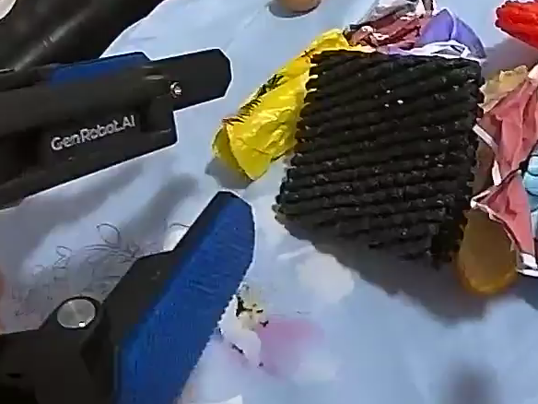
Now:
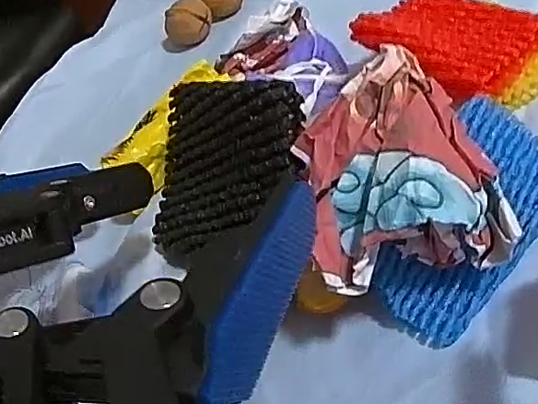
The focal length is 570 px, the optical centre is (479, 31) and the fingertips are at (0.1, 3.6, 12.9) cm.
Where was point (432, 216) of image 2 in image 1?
out of view
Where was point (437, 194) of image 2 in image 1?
out of view
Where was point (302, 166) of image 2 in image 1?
[483, 146]
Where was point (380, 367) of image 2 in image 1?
[535, 348]
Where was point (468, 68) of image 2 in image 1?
out of view
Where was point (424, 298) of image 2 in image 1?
out of view
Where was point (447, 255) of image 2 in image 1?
out of view
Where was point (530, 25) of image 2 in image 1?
out of view
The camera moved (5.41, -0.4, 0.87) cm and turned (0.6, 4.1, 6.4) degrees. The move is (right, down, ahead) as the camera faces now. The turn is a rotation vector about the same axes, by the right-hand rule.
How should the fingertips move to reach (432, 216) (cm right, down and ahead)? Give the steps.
Match in image 1: out of view, so can't triangulate
Depth by eye ≈ 15.2 cm
Right of the camera ≈ -1.3 cm
Down from the camera ≈ 5.1 cm
From the fingertips = (right, down, depth) − fingertips = (-1.3, 5.1, 15.2) − (0.1, 3.6, 12.9) = (-1.4, 1.5, 2.3) cm
Between the fingers? no
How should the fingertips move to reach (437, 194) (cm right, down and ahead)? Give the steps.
Match in image 1: out of view, so can't triangulate
Depth by eye ≈ 15.8 cm
Right of the camera = (x − centre x) × depth / focal length = (437 − 479) × 15.8 / 570 = -1.2 cm
Down from the camera = (y − centre y) × depth / focal length = (194 − 31) × 15.8 / 570 = 4.5 cm
From the fingertips = (right, down, depth) − fingertips = (-1.2, 4.5, 15.8) − (0.1, 3.6, 12.9) = (-1.3, 0.9, 2.9) cm
Between the fingers? no
